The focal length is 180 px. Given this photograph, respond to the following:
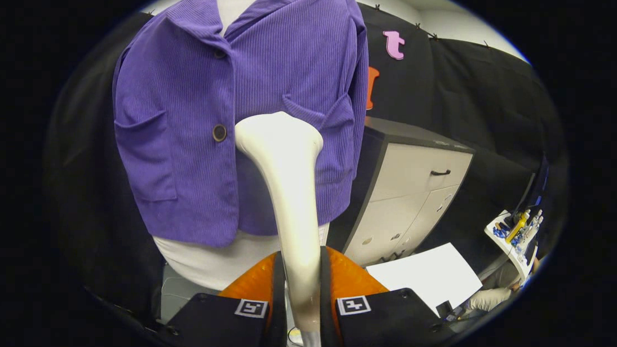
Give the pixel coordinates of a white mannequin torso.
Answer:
[211, 261]

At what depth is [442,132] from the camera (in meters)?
1.10

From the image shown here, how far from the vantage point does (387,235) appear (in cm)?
52.3

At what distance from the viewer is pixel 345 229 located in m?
0.43

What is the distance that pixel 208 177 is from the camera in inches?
8.43

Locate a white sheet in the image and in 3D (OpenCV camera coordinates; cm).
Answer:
[427, 276], at (46.4, 44.3, 47.2)

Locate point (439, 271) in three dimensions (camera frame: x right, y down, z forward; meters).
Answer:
(0.545, 0.448, 0.486)

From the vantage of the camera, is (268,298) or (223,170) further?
(223,170)

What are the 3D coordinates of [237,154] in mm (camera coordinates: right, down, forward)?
(-91, -28, 219)

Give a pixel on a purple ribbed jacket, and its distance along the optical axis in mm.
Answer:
(188, 117), 187 mm

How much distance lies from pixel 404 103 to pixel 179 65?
1301 mm

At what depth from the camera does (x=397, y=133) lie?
339mm

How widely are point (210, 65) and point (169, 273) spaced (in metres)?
1.36

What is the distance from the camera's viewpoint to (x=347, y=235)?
1.381 ft

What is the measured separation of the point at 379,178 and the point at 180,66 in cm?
41.8

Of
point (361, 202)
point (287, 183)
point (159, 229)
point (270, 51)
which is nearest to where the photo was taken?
point (287, 183)

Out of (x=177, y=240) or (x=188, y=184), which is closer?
(x=188, y=184)

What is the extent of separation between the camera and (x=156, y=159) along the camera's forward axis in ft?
0.62

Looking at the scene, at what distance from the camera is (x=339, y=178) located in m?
0.29

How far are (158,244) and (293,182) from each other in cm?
36.2

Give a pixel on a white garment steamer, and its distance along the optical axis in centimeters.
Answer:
(292, 194), 13.1 centimeters
